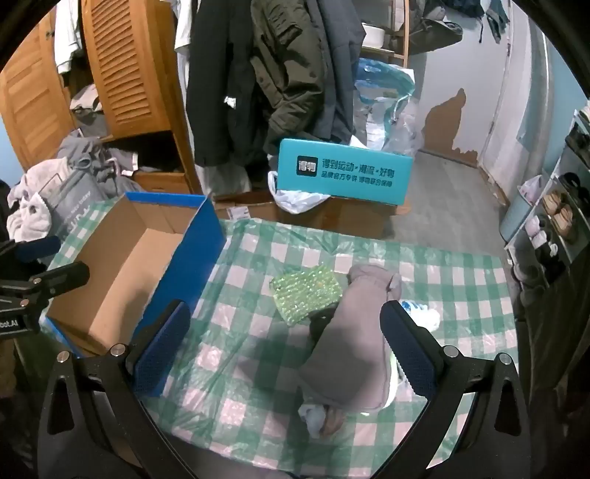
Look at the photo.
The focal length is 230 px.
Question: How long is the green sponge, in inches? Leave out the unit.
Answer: 4.3

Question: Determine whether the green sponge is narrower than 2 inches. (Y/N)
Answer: N

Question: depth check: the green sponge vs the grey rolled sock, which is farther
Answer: green sponge

